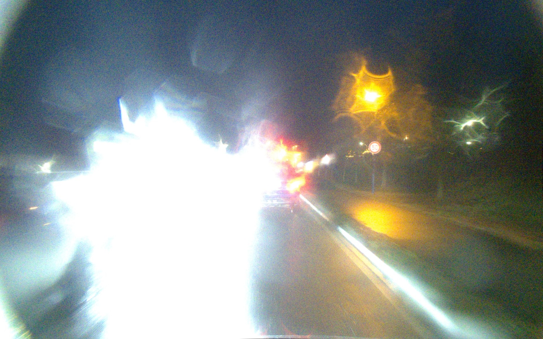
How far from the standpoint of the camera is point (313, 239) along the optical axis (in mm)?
9805

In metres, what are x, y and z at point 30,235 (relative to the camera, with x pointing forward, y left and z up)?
(4.09, 2.20, -0.58)

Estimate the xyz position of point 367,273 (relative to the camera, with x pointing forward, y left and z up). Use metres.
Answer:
(6.71, -1.35, -1.49)

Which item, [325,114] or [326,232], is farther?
[325,114]

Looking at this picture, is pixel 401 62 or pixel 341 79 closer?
pixel 401 62

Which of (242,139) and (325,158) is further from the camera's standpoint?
(325,158)

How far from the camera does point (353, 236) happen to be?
9531 mm

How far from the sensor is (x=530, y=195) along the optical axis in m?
17.0

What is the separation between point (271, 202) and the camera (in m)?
13.7

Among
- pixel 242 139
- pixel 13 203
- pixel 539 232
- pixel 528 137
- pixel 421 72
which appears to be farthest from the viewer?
pixel 528 137

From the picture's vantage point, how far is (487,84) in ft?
62.1

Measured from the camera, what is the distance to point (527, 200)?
54.3ft

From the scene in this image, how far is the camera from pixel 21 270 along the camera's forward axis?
392cm

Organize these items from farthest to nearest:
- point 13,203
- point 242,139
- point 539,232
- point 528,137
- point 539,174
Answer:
point 528,137 → point 539,174 → point 242,139 → point 539,232 → point 13,203

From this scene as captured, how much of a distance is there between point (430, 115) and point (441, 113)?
1.09 metres

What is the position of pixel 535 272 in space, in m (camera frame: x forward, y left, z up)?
(6.25, -3.56, -1.38)

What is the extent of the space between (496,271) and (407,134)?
17.3 metres

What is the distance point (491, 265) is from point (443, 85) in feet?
52.7

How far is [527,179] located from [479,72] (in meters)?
5.93

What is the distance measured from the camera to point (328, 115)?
6402 cm

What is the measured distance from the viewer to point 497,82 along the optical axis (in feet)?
62.3

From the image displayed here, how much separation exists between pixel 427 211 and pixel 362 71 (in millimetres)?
10823

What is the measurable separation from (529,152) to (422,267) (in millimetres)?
18420
